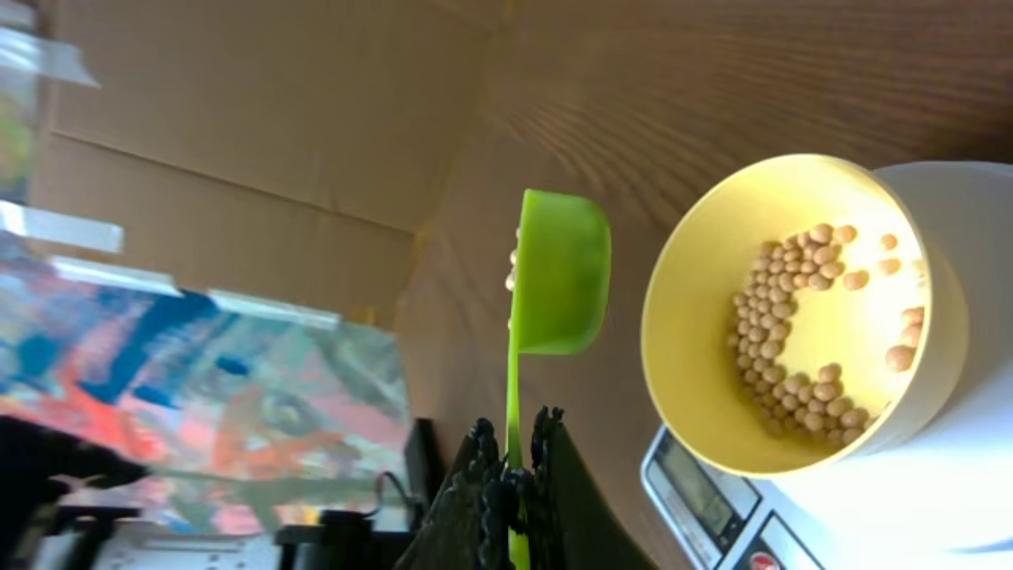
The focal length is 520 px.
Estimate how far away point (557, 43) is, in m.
0.619
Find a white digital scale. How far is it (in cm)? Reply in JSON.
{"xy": [902, 509], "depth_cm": 17.2}
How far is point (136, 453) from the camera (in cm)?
101.9
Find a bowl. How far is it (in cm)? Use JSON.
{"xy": [800, 190], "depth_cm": 20.2}
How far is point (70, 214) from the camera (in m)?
0.801
